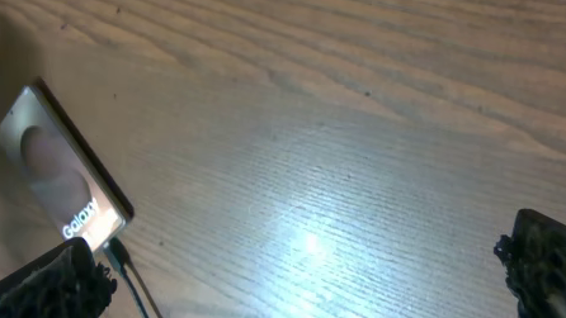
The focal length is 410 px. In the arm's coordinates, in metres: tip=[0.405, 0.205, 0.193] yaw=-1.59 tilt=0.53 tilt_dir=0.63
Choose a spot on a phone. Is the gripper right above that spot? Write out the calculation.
Phone: at (85, 204)
Where the gripper would land: (385, 154)
Gap right in the image ≈ -0.271 m
Gap up in the image ≈ -0.059 m
Image right, in the arm's axes = (cos(yaw), sin(yaw)) = (cos(-1.59), sin(-1.59)) = (-0.019, -1.000)
Image up, in the arm's axes = (-sin(yaw), cos(yaw)) = (1.000, -0.019)
Move = gap right * image right + gap up * image up = -0.271 * (-0.019, -1.000) + (-0.059) * (1.000, -0.019) = (-0.054, 0.272) m
New position = tip + move = (0.405, 0.205) + (-0.054, 0.272) = (0.351, 0.477) m
Length of the move = sqrt((-0.054)^2 + 0.272^2) = 0.277 m
Lined up (within 0.02 m)? 0.277 >= 0.02, so no
